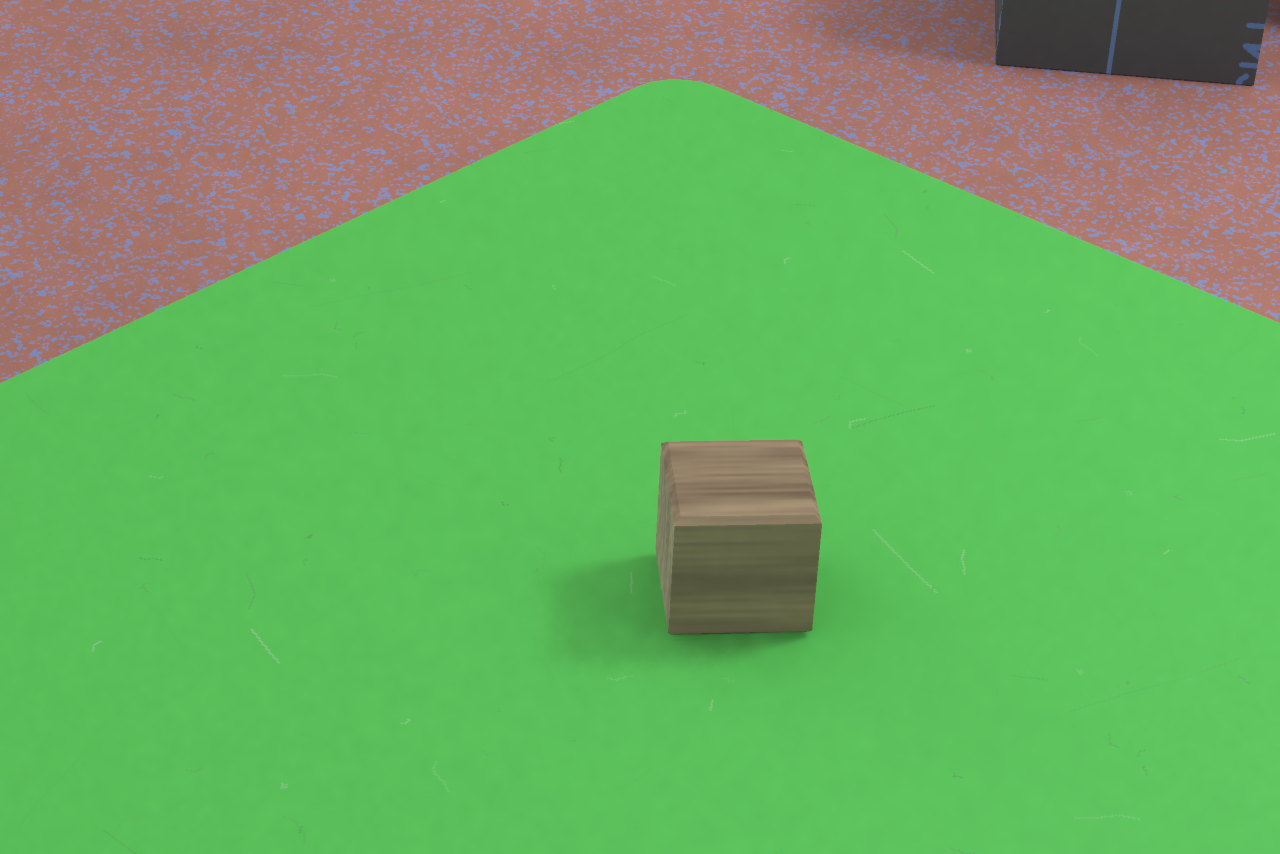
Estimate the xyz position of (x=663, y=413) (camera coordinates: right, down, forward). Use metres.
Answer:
(0.006, -0.003, 0.675)

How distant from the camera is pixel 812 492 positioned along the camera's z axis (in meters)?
0.593

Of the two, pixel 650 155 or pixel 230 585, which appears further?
pixel 650 155

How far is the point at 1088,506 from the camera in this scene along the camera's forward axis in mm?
648

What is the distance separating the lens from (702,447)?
0.604 meters

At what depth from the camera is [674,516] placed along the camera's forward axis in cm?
58.4

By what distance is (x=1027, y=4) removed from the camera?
84.0cm

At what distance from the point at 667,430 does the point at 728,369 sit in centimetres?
3.4

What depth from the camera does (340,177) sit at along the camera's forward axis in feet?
2.539

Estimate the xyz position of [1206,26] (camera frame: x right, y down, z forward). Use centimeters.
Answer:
(17.6, -12.5, 83.8)

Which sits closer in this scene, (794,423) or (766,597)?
(766,597)

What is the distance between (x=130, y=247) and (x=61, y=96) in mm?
96

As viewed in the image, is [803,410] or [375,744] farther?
[803,410]

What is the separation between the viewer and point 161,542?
621 mm

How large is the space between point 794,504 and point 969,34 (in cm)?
32.8

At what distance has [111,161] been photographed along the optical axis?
2.548 ft

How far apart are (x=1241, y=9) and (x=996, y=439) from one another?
0.231 meters

